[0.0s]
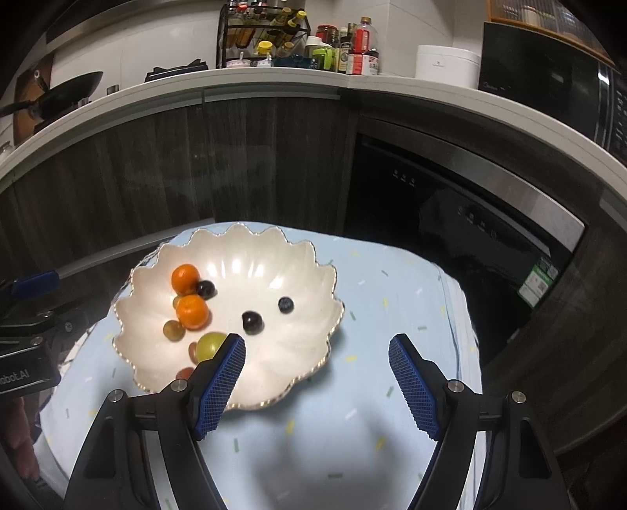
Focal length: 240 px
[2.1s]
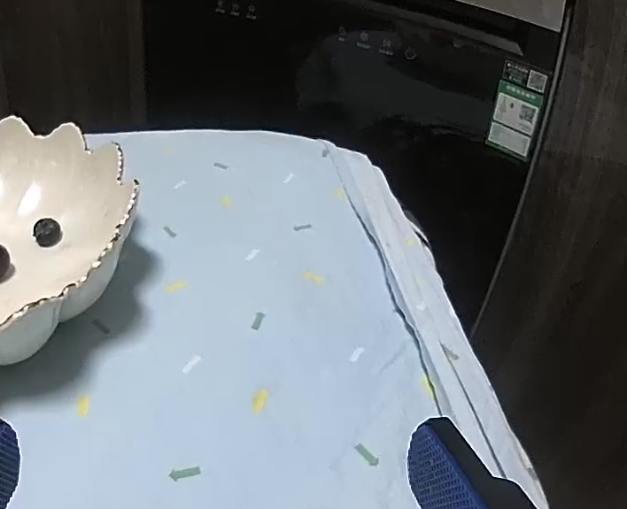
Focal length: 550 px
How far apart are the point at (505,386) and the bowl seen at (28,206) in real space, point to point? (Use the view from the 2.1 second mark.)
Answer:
0.524 m.
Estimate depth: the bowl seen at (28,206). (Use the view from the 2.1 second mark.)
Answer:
0.389 m.
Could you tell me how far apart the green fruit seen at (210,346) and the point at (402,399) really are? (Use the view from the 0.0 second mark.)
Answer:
0.218 m.
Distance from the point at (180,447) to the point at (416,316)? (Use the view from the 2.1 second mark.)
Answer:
0.171 m.
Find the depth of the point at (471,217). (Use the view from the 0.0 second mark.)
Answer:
0.371 m.
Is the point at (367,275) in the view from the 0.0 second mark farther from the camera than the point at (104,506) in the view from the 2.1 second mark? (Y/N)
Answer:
Y.
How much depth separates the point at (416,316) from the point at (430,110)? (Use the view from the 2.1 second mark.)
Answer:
0.173 m.
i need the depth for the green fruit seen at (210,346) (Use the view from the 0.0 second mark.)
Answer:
0.222 m.
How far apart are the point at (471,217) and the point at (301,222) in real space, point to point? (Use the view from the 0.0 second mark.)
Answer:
0.510 m.
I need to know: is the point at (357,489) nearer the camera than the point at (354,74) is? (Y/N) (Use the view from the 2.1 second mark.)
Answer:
Y.
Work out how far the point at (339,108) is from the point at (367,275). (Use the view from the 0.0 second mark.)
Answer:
0.484 m.
